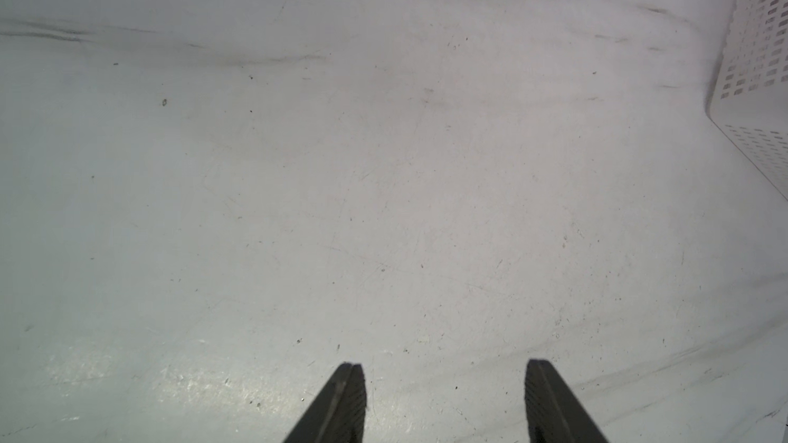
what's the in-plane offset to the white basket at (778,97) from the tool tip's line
Right 31.7 centimeters and up 0.1 centimeters
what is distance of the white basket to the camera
Approx. 31.7 centimeters
